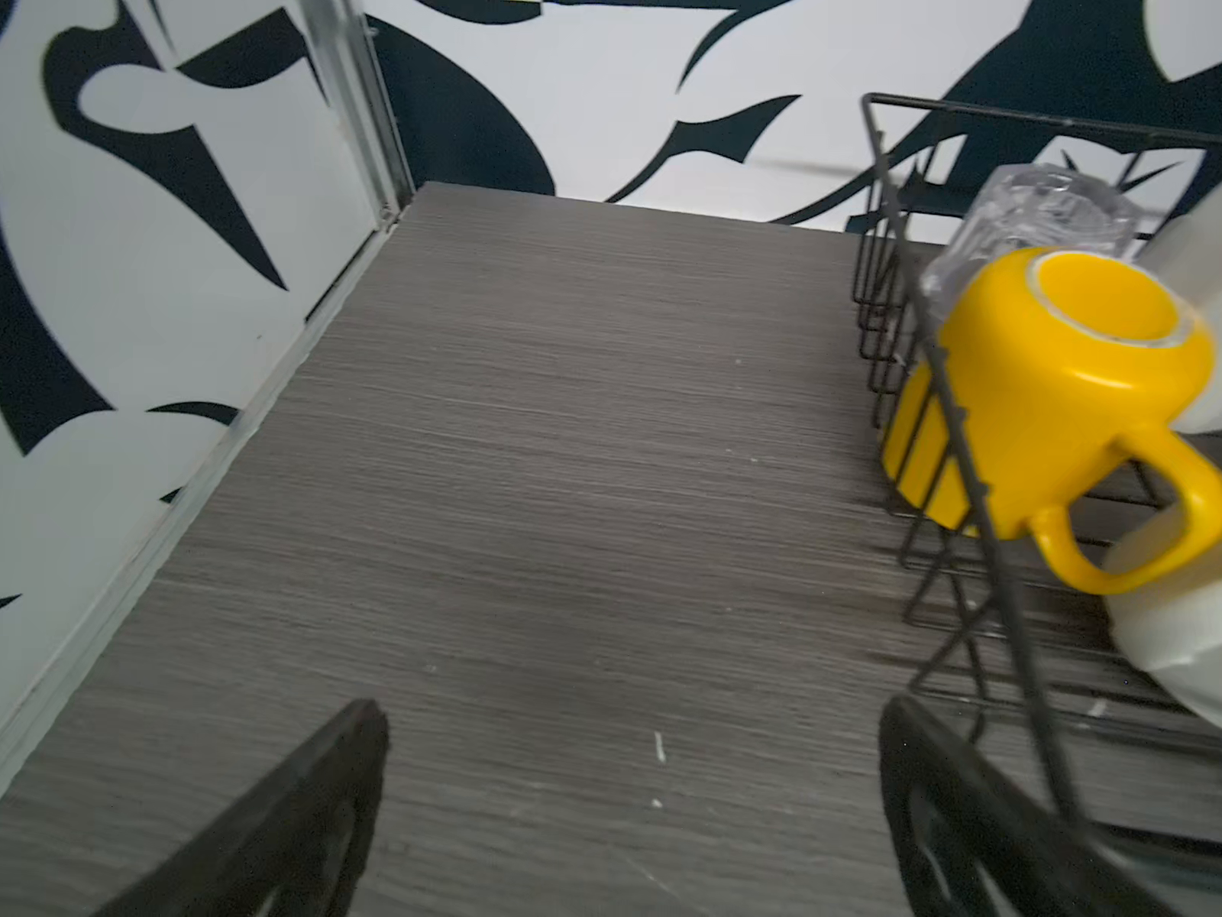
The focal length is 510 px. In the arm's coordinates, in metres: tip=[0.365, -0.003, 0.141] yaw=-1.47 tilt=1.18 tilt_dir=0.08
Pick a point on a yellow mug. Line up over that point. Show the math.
Yellow mug: pixel (1078, 351)
Going straight down, the gripper lands at: (610, 815)
Gap right in the image ≈ 0.145 m
Gap up in the image ≈ 0.102 m
Image right, in the arm's axes = (cos(yaw), sin(yaw)) = (cos(-1.47), sin(-1.47)) = (0.101, -0.995)
Image up, in the arm's axes = (-sin(yaw), cos(yaw)) = (0.995, 0.101)
Move = gap right · image right + gap up · image up = 0.145 · (0.101, -0.995) + 0.102 · (0.995, 0.101) = (0.116, -0.134) m
New position = tip + move = (0.365, -0.003) + (0.116, -0.134) = (0.481, -0.137) m
Length of the move = √(0.116² + (-0.134)²) = 0.177 m
Lined up to begin with (within 0.02 m)? 0.177 ≥ 0.02, so no
